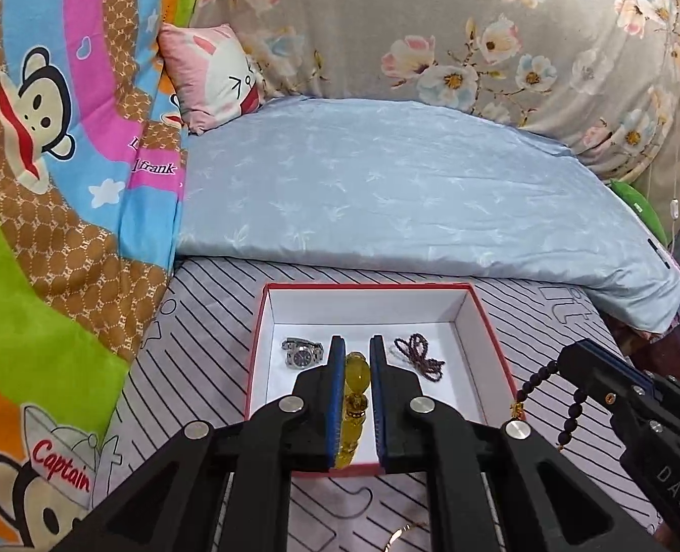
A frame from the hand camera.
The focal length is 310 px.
Input: Estimate how far from the lens the blue quilt at (407, 188) is. Use mm.
Output: 549 millimetres
Input: distance the watch at (302, 352) and the pink pillow at (215, 72)
Use mm.
Output: 795 millimetres
Input: Camera distance of the watch at (302, 352)? Use mm.
Output: 311 millimetres
